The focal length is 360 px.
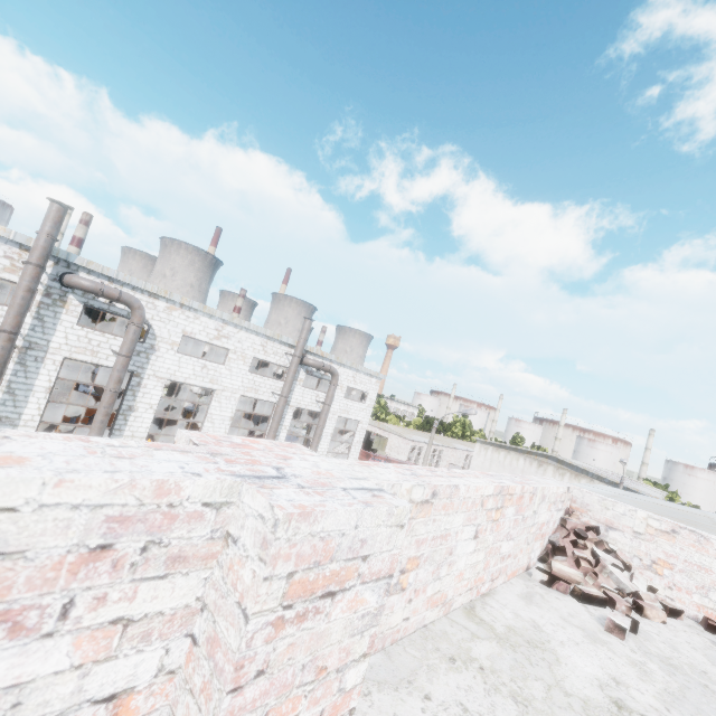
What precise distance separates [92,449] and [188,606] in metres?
0.49

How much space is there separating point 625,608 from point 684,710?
1.14 meters

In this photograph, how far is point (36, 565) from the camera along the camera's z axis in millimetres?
705

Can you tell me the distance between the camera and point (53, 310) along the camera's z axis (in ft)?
51.0

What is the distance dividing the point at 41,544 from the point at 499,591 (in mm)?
2992

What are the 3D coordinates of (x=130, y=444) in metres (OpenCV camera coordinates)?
(-0.65, 0.25, 1.02)

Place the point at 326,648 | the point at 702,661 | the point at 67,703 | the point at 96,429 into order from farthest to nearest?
1. the point at 96,429
2. the point at 702,661
3. the point at 326,648
4. the point at 67,703

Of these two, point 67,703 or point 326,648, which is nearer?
point 67,703

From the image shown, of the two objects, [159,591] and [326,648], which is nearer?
[159,591]

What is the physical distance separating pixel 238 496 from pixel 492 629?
2068 mm

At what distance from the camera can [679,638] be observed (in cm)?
288

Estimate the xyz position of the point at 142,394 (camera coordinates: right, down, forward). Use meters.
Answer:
(-11.16, 1.88, 18.55)

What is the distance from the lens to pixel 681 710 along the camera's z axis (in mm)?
1939

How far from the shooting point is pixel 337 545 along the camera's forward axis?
1.03m

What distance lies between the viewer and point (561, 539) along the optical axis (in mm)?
3756

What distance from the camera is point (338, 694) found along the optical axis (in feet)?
3.78

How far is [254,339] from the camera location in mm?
22625

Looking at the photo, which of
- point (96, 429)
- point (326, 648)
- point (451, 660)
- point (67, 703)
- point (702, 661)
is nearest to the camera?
point (67, 703)

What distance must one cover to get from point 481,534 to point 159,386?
2021 cm

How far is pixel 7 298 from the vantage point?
27.5m

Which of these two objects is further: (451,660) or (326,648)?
(451,660)

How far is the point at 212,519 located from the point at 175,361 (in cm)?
2080

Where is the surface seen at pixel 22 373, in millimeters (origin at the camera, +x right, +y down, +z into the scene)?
(-14185, 639, 15156)
